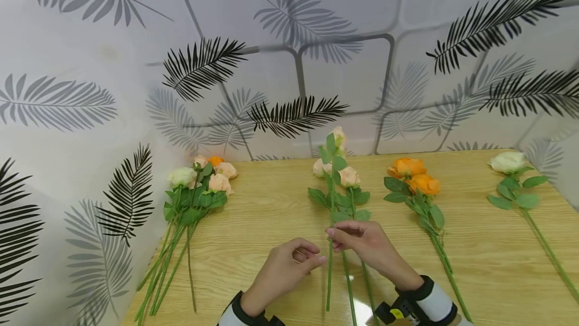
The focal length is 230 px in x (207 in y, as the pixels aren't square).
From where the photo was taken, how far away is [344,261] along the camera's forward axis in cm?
52.2

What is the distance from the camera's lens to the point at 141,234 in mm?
541

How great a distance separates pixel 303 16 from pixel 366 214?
1.614 ft

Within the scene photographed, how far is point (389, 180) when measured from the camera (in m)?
0.66

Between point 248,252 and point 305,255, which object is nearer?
point 305,255

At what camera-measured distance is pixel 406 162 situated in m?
0.64

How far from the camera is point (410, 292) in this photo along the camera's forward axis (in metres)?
0.34

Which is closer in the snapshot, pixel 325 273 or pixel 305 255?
pixel 305 255

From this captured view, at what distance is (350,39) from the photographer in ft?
1.51

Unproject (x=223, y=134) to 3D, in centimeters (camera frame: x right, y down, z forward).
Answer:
(-19.6, -9.5, 70.1)

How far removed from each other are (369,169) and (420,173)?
13.8 centimetres

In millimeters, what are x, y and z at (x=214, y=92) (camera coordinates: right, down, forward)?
(-186, -198, 588)

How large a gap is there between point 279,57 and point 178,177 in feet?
1.50

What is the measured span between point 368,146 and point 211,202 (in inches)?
19.55

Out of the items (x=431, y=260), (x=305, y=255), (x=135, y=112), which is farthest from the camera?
(x=135, y=112)

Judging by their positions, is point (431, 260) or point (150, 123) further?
point (150, 123)

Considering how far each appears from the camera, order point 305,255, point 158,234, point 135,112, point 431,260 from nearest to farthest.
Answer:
point 305,255
point 431,260
point 135,112
point 158,234

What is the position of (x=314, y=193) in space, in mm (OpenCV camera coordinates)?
(70, 92, 644)

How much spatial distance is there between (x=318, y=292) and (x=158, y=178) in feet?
1.68

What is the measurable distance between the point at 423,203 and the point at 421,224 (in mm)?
58

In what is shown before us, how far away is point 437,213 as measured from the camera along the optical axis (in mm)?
544

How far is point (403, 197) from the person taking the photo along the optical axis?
61.2 centimetres

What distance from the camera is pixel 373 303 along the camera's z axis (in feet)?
1.48
